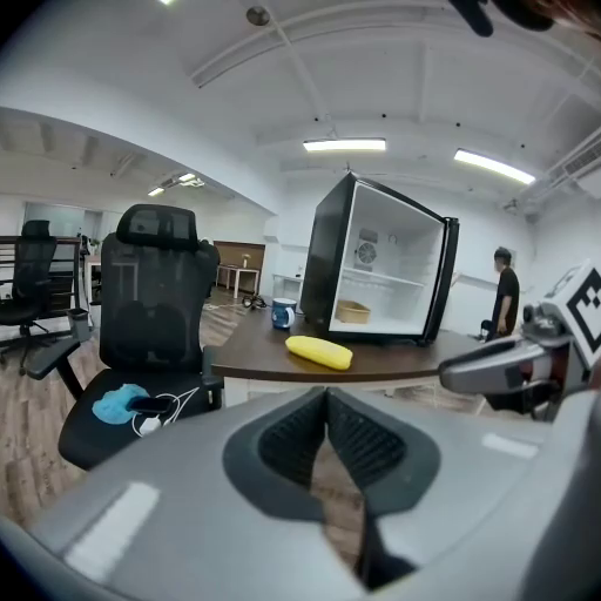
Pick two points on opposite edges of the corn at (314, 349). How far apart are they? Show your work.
True size ≈ 16.3 cm
Endpoints: (285, 340), (351, 362)
Apparent size = √((351 - 285)² + (362 - 340)²) = 70 px
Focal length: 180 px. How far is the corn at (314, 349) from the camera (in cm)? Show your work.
Depth = focal length × true size / apparent size = 180 × 16.3 / 70 = 41.9 cm
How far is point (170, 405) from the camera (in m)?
0.438
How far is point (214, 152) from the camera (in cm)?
195.3
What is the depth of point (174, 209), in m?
0.551
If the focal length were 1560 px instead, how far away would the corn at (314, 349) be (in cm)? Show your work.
Depth = focal length × true size / apparent size = 1560 × 16.3 / 70 = 363.3 cm
